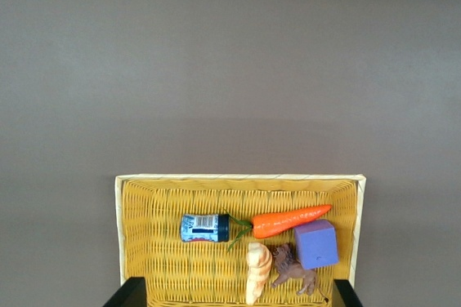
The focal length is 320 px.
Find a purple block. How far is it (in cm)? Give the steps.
Position in the image: (315, 237)
Edge pixels: (312, 221), (320, 266)
Size in the image = sqrt((320 - 312)^2 + (266 - 221)^2) = 46 px
Physical size: about 7.4 cm
Depth = focal length * physical size / size in the image = 320 * 7.4 / 46 = 51.5 cm
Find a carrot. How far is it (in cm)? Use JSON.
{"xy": [267, 224], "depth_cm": 53.1}
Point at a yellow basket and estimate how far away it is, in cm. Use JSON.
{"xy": [197, 280], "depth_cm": 57.5}
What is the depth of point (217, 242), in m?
0.565
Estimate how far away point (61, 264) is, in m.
0.563
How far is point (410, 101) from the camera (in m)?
0.543
